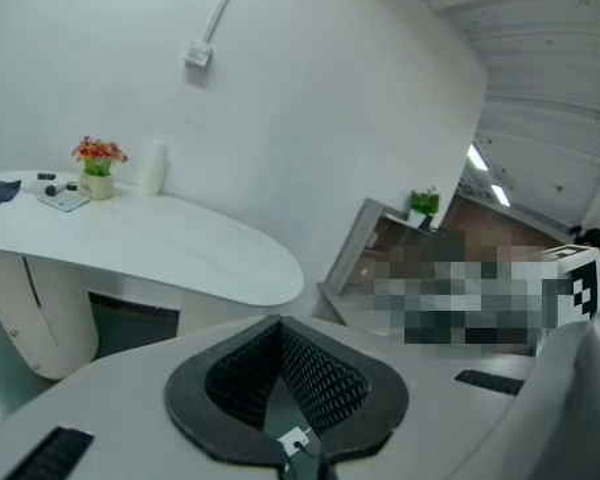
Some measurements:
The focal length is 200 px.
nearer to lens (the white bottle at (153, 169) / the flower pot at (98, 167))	flower pot
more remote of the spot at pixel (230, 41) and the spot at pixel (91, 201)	spot at pixel (230, 41)
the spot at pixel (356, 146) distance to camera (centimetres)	93.5
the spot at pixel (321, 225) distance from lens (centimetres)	107.1
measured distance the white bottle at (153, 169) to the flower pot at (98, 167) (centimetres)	21.1
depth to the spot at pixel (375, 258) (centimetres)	132.6
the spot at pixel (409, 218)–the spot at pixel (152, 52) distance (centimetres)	156.6
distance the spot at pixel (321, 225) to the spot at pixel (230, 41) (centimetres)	95.1
